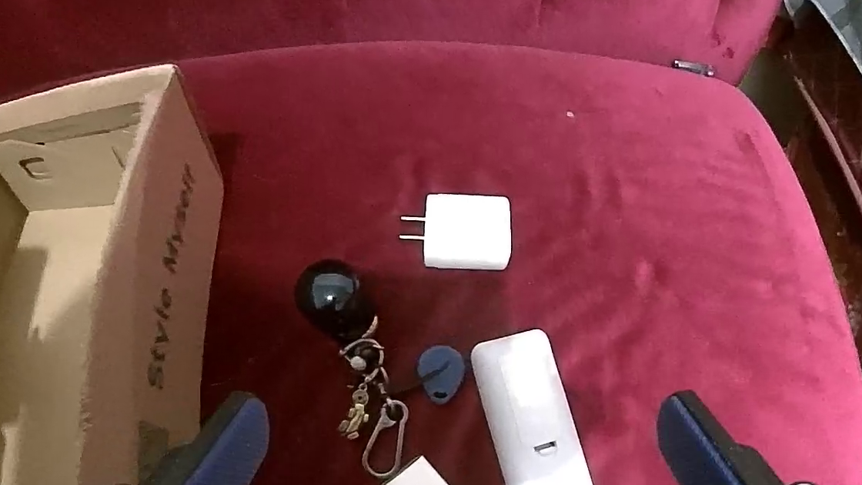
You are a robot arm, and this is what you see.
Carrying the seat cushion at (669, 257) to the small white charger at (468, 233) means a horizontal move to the left in the frame.
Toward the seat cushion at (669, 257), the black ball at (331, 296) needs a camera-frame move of 212 mm to the right, 20 mm up and 73 mm forward.
